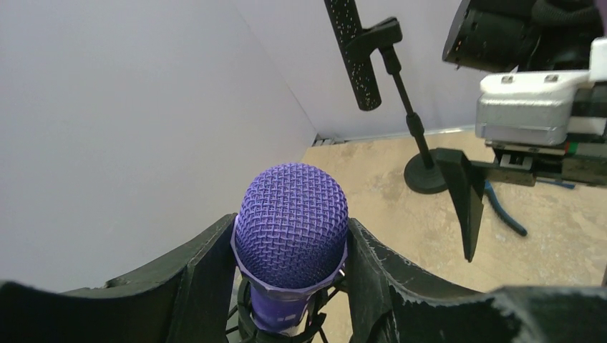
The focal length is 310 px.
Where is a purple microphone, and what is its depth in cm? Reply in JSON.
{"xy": [289, 234], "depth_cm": 11.2}
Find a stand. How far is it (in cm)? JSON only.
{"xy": [424, 180], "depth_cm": 59.6}
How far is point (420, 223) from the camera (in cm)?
55.5
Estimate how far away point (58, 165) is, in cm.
45.0
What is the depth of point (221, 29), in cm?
67.9
